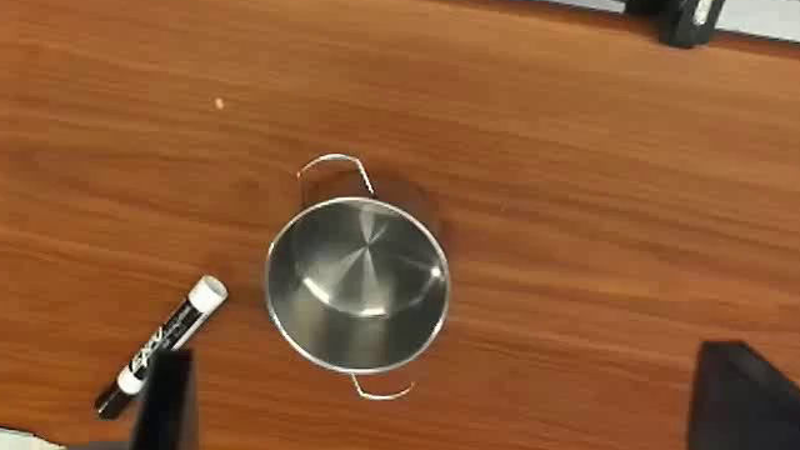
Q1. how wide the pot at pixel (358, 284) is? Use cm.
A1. About 10.1 cm.

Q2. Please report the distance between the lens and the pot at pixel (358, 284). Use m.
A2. About 0.519 m.

